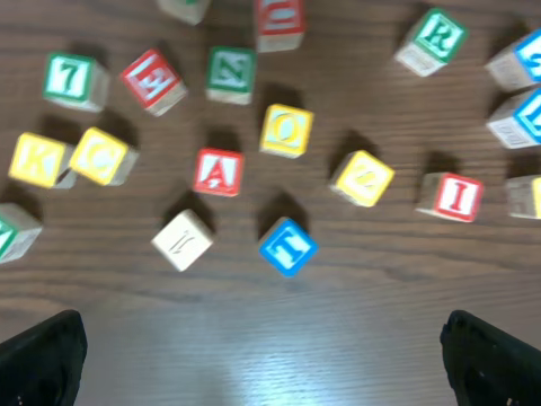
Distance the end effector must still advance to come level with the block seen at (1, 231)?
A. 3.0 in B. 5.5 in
B
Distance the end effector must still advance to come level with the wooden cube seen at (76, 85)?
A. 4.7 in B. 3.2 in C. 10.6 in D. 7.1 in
D
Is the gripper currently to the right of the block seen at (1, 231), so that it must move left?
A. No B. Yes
B
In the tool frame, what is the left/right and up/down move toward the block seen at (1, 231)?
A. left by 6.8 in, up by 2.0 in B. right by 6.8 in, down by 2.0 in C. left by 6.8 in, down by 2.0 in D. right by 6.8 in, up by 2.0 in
C
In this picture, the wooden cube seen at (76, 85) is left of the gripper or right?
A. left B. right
A
